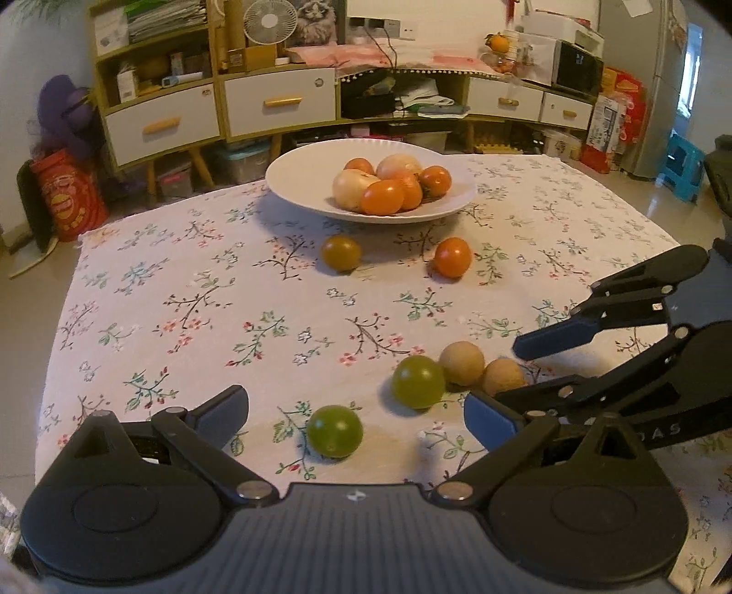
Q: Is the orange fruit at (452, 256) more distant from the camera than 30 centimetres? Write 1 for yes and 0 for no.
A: 0
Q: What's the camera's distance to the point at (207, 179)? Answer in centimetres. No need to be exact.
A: 104 centimetres
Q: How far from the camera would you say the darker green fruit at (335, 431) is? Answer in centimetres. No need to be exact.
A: 16 centimetres
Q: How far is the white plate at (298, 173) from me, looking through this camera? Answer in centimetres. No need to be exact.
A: 34 centimetres
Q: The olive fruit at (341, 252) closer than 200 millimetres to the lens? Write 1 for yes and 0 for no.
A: 0
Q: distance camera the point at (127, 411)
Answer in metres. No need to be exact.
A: 0.17 metres
